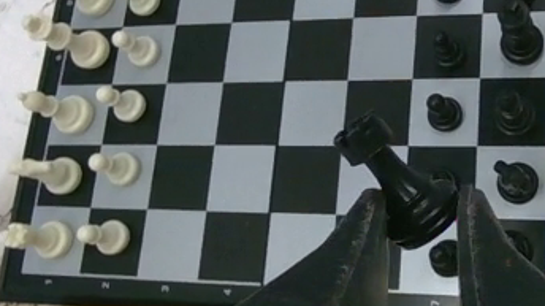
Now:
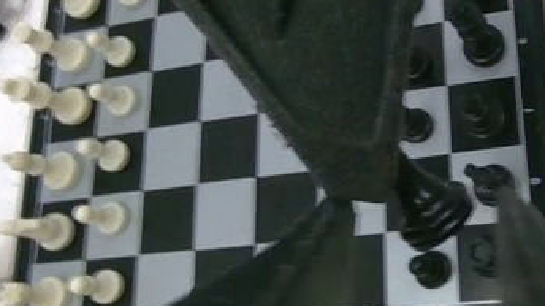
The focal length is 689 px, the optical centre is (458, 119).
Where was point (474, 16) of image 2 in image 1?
[523, 15]
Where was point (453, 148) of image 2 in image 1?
[480, 141]
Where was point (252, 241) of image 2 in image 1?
[267, 209]
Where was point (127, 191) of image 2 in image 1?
[141, 143]
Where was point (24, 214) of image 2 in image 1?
[28, 154]
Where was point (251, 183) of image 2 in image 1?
[271, 150]
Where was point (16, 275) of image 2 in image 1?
[14, 214]
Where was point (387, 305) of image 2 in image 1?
[400, 288]
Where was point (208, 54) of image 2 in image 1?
[236, 14]
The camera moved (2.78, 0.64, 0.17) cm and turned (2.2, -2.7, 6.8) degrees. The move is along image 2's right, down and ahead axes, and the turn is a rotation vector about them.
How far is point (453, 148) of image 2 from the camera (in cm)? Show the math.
Match in image 1: (480, 141)
Lens distortion: small
Corrected for the turn = (480, 141) rotated by (-2.2, 2.7, -6.8) degrees = (517, 163)
Shift in x = 517 - 453 = 64 px
Pixels from centre = 517 - 458 = 59 px
Depth = (focal length * move right - pixels from centre * move ahead) / shift = (689 * 2.78 - 59 * 0.17) / 64 = (1915.42 - 10.03) / 64 = 1905.39 / 64 = 29.8 cm
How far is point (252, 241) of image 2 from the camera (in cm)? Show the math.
Match in image 1: (267, 209)
Lens distortion: small
Corrected for the turn = (267, 209) rotated by (-2.2, 2.7, -6.8) degrees = (314, 255)
Shift in x = 314 - 252 = 62 px
Pixels from centre = 314 - 458 = -144 px
Depth = (focal length * move right - pixels from centre * move ahead) / shift = (689 * 2.78 - (-144) * 0.17) / 62 = (1915.42 - (-24.48)) / 62 = 1939.9 / 62 = 31.3 cm
